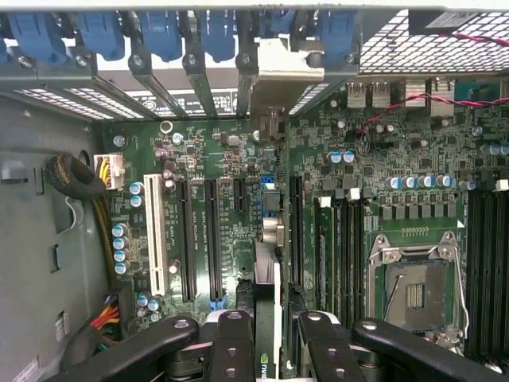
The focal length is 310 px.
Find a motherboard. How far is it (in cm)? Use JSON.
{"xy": [231, 151], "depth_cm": 23.0}
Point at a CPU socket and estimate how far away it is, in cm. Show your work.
Position in the image: (417, 290)
Endpoints: (367, 292), (462, 288)
Size in the image = sqrt((462 - 367)^2 + (292 - 288)^2) = 95 px
True size ≈ 7.8 cm
Distance = focal length * true size / size in the image = 310 * 7.8 / 95 = 25.5 cm
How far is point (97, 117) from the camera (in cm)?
20.1
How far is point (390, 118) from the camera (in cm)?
23.4
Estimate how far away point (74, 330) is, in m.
0.185
